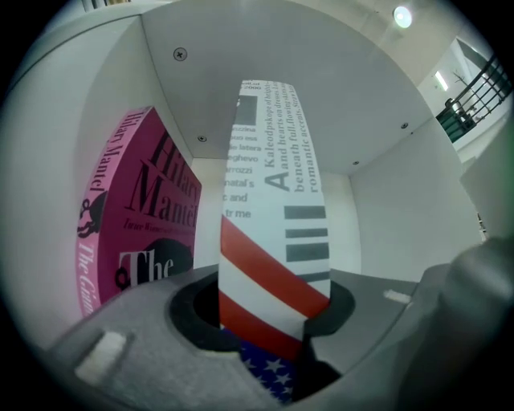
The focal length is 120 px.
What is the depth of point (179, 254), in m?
0.131
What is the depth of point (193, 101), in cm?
11.3
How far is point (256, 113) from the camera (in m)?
0.081
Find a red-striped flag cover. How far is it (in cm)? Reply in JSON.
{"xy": [273, 241], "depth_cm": 5.8}
